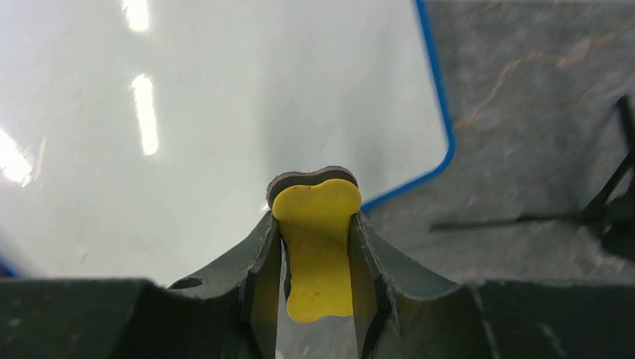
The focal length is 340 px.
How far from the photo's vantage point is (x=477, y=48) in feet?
0.976

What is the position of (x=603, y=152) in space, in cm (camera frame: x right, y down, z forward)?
(22.5, -2.2, 26.6)

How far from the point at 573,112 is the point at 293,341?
0.945ft

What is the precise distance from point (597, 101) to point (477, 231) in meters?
0.150

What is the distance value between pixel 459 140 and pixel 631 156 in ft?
0.409

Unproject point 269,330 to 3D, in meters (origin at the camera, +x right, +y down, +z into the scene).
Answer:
(-0.012, 0.037, 0.084)

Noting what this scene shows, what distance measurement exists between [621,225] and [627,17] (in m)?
0.215

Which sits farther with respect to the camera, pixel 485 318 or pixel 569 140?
pixel 569 140

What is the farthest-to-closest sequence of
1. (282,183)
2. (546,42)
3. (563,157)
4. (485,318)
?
(546,42), (563,157), (282,183), (485,318)

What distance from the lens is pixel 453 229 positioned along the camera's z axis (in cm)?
26.4

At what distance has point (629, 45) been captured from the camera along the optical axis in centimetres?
28.4

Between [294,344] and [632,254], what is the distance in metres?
0.220

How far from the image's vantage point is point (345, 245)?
0.136 metres

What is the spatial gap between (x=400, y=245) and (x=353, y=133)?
0.100 meters

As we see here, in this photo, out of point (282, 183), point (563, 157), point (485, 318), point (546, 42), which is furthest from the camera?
point (546, 42)

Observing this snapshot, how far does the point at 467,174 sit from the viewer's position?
27.3 centimetres

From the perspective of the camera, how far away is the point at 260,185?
0.915 feet

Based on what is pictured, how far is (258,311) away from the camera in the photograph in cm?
6.8

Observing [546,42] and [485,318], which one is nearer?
[485,318]

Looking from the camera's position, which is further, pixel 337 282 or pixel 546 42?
pixel 546 42

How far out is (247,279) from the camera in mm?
76

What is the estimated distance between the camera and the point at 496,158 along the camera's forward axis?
273 millimetres

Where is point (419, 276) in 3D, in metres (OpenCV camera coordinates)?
(0.024, 0.023, 0.080)
